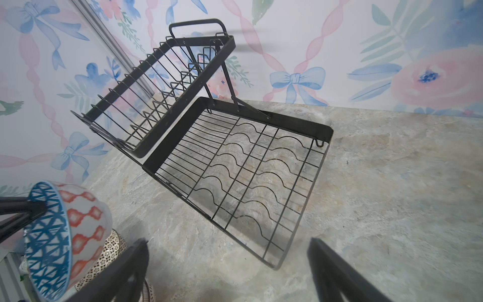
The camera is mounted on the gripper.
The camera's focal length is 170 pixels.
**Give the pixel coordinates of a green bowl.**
I can't spot any green bowl.

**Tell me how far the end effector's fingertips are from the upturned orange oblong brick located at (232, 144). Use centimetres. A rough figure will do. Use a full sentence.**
I don't see the upturned orange oblong brick anywhere in the frame.

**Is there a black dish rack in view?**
Yes.

